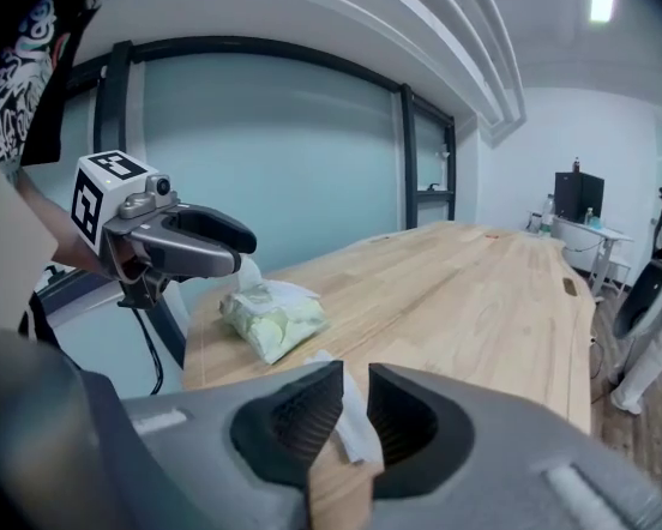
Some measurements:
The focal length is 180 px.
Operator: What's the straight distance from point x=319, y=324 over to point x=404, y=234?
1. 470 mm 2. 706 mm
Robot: 2.
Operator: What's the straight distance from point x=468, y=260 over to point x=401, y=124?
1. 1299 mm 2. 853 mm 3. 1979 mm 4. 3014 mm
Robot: 1.
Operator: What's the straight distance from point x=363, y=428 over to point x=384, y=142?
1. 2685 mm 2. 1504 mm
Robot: 2.
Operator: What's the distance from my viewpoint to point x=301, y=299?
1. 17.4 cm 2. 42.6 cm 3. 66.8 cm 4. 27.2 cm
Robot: 4.
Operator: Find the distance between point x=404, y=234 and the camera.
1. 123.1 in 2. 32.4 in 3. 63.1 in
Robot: 2.
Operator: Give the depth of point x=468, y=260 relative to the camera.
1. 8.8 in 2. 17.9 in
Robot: 2.
